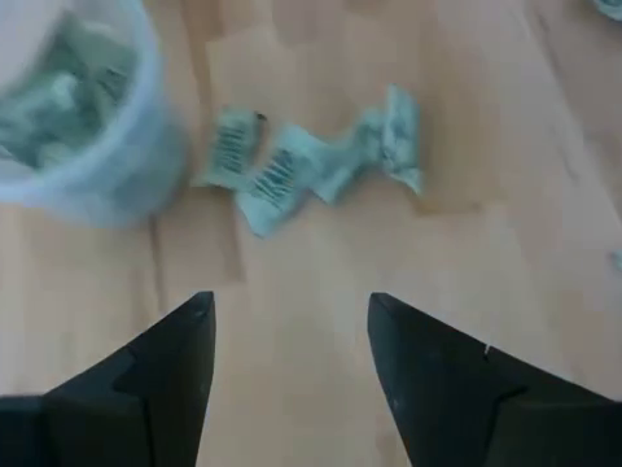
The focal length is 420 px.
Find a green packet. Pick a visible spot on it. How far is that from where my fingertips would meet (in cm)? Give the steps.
Where the fingertips would meet: at (293, 313), depth ≈ 11.0 cm
Green packet: at (239, 134), depth ≈ 23.2 cm
Forward = object depth − fingertip depth = 23.2 − 11.0 = 12.2 cm
Right of the fingertips ≈ -1.9 cm
Down from the fingertips ≈ -7.8 cm
Distance = √(forward² + right² + down²) = √(12.2² + (-1.9)² + (-7.8)²) = 14.6 cm
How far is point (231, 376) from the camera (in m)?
0.20
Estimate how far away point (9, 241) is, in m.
0.24
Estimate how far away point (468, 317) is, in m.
0.19
